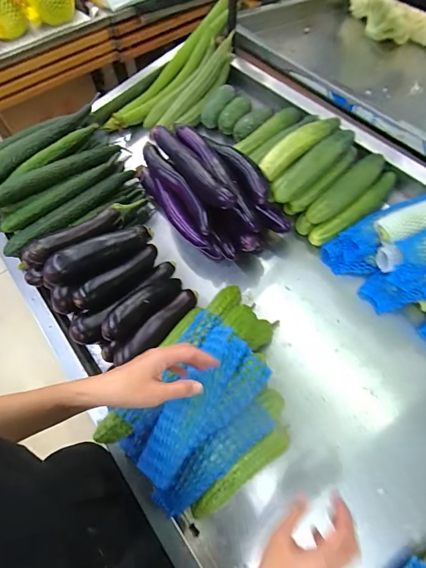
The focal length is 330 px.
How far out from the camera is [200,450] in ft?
1.713

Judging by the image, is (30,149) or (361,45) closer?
(30,149)

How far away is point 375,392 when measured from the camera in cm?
61.9

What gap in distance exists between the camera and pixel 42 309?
746 millimetres

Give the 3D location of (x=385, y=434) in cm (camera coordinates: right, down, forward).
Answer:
(30.3, 26.5, 58.5)

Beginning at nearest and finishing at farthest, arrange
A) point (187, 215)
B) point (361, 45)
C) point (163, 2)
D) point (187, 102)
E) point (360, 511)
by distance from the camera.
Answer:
point (360, 511), point (187, 215), point (187, 102), point (361, 45), point (163, 2)

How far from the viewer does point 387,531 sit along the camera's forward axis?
53.7 cm

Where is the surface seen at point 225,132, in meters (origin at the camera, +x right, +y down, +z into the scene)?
(0.035, -0.423, 0.926)

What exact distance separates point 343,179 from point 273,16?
2.753ft

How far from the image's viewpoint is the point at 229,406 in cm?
51.6

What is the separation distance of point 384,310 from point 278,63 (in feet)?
2.859

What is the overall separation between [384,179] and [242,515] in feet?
2.418

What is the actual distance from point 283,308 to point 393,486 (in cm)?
35.9

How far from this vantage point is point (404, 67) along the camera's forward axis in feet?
4.151

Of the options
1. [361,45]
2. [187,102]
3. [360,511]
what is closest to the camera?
[360,511]

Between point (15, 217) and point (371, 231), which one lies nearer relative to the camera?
point (371, 231)

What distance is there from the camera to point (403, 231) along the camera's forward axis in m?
0.588

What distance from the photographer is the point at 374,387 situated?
62.5 centimetres

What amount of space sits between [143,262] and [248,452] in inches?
16.30

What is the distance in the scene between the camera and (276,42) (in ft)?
3.904

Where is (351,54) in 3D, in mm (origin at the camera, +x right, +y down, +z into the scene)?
(498, -824, 1192)

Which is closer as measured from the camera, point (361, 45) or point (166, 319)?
point (166, 319)

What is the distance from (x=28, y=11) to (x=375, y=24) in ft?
4.910
